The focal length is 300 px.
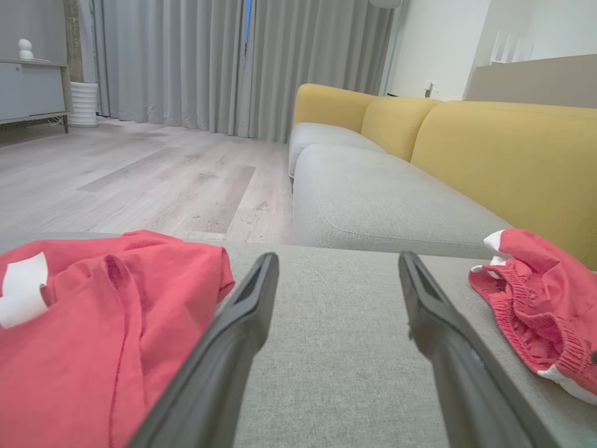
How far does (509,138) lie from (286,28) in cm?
296.6

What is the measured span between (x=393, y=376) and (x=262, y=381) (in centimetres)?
9.6

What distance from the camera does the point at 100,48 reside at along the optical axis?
3.17 m

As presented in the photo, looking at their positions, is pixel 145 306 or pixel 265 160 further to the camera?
pixel 265 160

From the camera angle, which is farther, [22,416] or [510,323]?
[510,323]

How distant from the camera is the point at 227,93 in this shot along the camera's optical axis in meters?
3.39

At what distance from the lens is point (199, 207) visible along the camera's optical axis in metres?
1.48

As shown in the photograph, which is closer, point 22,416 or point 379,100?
point 22,416

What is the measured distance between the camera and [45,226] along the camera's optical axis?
1133 millimetres

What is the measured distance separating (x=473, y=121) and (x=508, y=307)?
3.460 feet

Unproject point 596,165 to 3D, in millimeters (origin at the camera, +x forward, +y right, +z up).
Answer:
(594, 665, 135)

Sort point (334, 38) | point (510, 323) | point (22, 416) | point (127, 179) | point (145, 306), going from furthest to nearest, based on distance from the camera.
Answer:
point (334, 38) → point (127, 179) → point (510, 323) → point (145, 306) → point (22, 416)

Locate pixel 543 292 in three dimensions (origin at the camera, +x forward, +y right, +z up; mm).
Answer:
(285, 258, -72)

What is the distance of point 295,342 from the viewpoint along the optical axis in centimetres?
24.0

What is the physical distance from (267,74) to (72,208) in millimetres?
2594

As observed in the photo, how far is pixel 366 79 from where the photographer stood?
3366 mm

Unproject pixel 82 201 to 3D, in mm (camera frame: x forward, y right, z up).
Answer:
(1373, -900, 91)

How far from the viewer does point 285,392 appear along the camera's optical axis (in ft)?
0.65

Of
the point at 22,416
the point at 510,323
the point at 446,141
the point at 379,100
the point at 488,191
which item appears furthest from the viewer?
the point at 379,100

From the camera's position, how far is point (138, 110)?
339.9cm

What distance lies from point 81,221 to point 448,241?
1.26 m

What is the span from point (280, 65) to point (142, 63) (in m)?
1.36

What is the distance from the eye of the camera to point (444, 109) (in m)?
1.36
